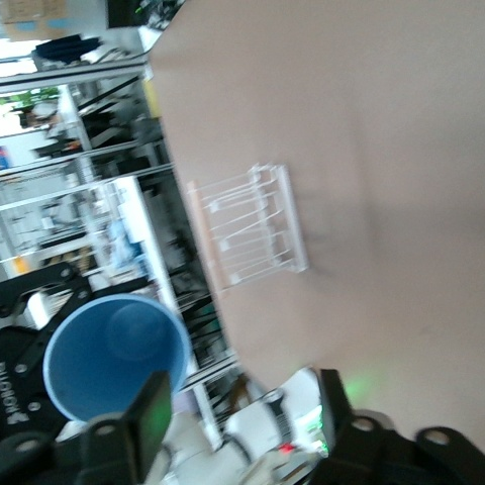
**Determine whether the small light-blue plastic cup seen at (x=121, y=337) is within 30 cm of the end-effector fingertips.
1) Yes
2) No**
1)

